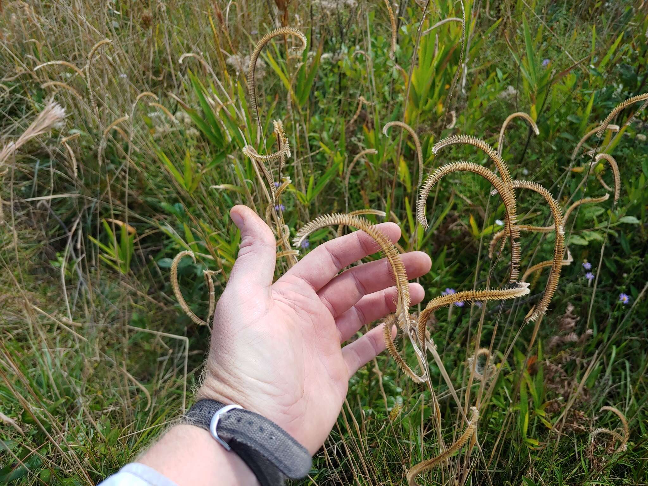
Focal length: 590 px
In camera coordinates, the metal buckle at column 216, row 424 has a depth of 40.9 cm.
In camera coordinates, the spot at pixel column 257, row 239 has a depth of 45.3 cm.
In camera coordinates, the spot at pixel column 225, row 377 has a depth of 43.0 cm.
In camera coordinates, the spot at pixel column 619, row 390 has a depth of 55.5 cm.
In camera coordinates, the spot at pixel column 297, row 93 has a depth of 61.1 cm.
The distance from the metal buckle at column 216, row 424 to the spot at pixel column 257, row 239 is 13.8 cm.
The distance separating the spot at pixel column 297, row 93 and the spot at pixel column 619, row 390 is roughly 42.8 cm.
